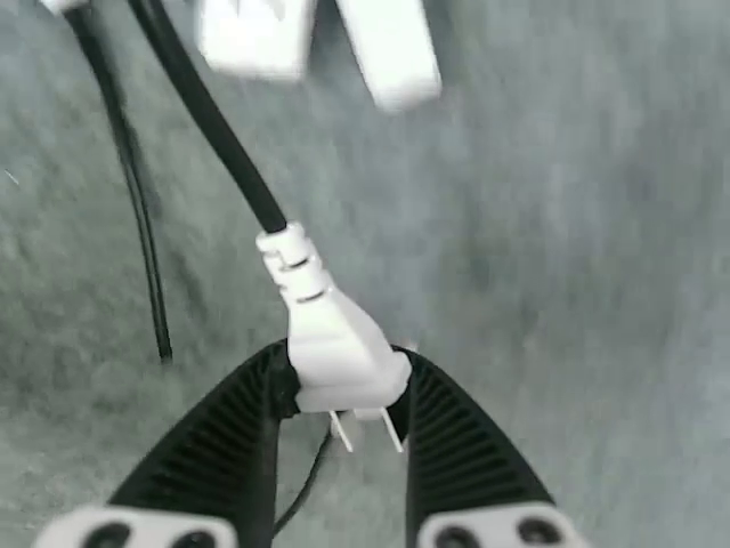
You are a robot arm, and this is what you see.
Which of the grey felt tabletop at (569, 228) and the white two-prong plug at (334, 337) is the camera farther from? grey felt tabletop
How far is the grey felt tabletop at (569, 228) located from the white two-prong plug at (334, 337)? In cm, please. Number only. 14.1
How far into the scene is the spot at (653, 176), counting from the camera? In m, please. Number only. 0.211
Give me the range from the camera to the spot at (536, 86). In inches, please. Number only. 7.5
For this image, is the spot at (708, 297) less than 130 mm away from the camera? no
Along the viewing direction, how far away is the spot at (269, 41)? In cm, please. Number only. 15.6
